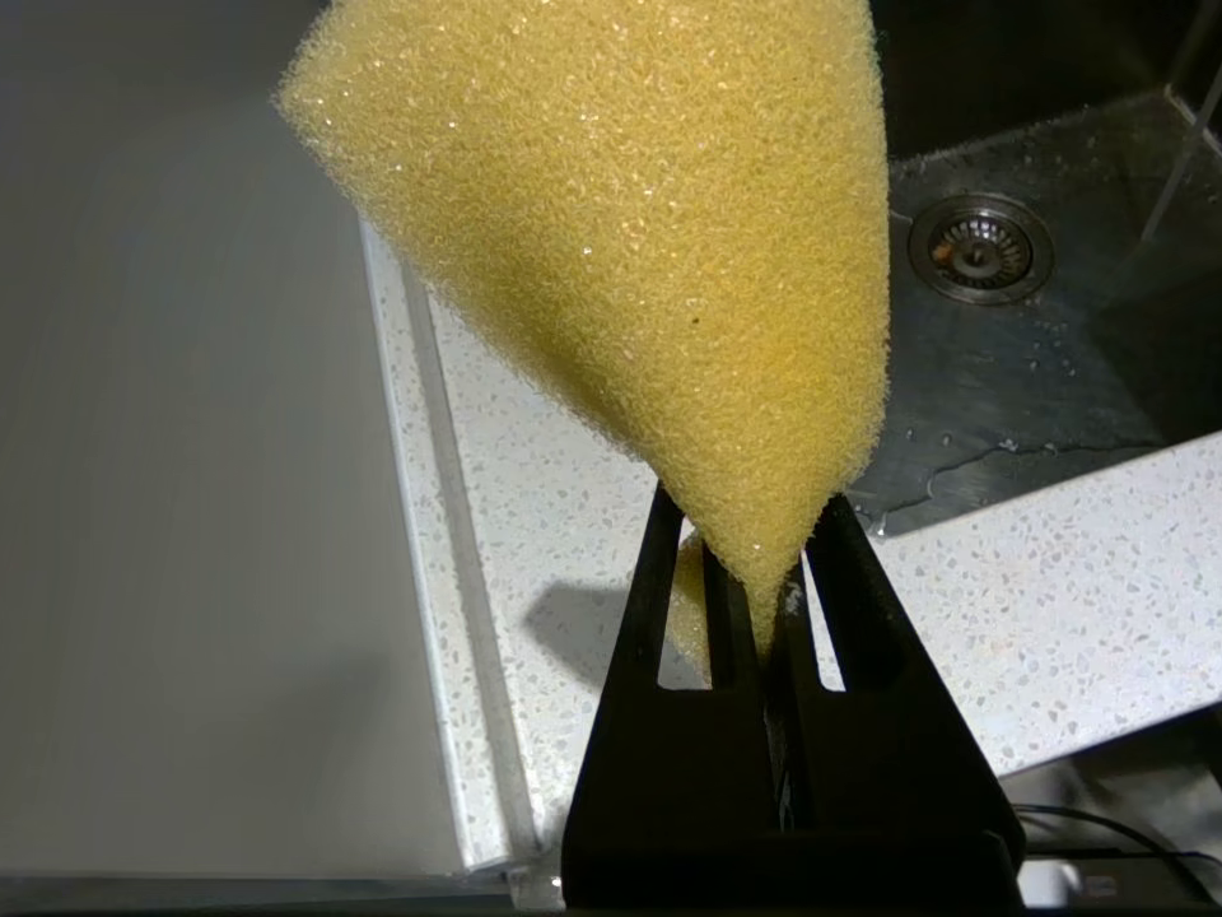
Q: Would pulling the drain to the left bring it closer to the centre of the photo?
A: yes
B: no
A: A
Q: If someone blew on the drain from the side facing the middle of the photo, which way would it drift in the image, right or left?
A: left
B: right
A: B
